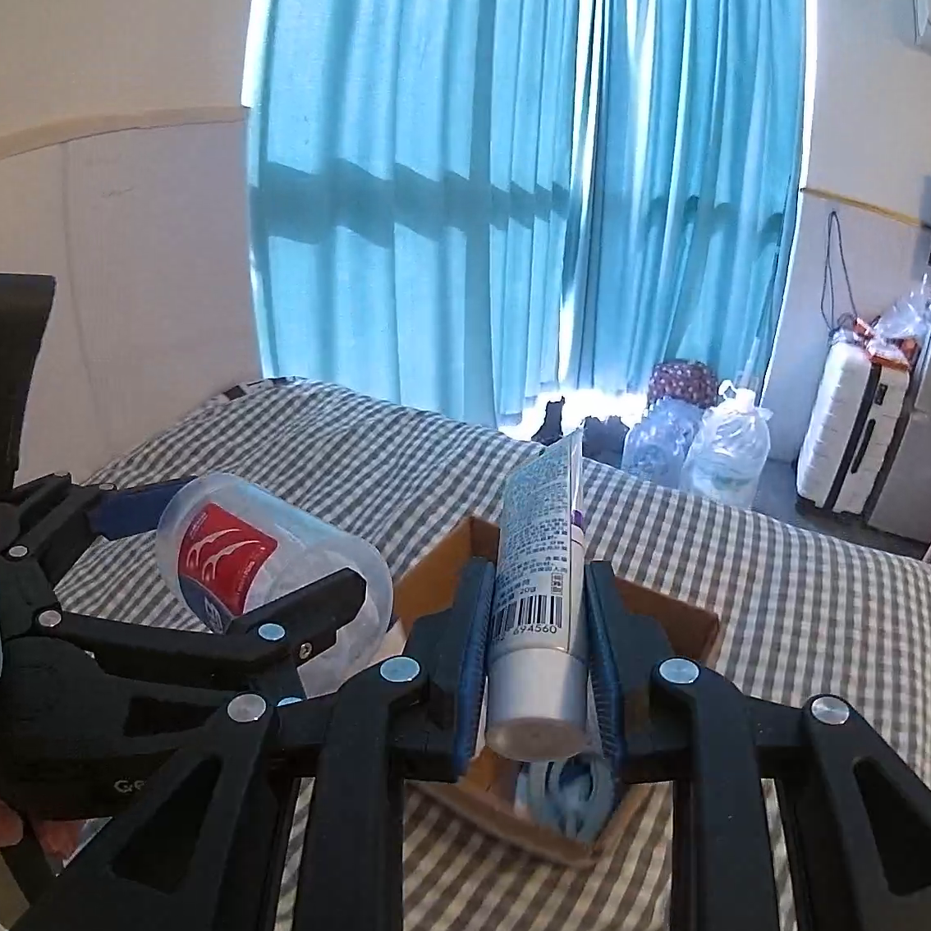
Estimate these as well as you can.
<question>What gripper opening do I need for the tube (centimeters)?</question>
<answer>2.0 cm.</answer>
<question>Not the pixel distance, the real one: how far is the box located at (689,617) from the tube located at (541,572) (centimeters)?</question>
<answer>26.3 cm.</answer>
